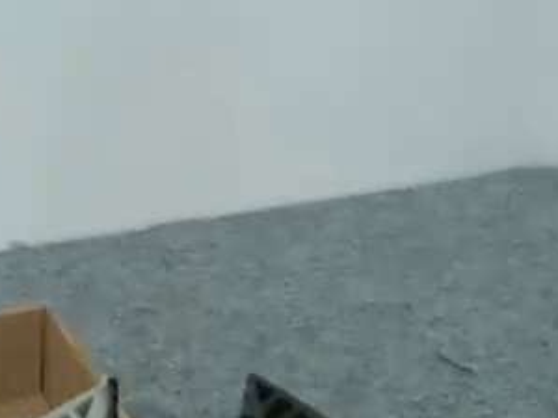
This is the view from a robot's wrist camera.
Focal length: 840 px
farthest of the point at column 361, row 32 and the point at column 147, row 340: the point at column 361, row 32
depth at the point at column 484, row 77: 0.71 m
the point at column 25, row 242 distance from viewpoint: 0.58 m
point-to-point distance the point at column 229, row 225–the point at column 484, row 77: 0.25 m
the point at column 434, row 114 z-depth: 0.70 m
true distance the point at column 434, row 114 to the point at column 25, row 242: 0.34 m
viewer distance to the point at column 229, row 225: 0.64 m
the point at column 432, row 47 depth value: 0.67 m
